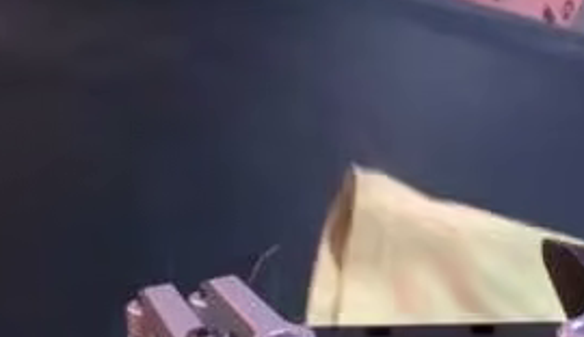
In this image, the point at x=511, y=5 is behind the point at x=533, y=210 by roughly 43.2 inches.
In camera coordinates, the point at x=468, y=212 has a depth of 13.4 inches.
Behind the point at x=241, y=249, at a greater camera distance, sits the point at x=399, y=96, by 3.7 inches.
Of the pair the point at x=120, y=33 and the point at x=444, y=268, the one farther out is the point at x=120, y=33.
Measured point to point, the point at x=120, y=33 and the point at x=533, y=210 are 9.2 inches apart.
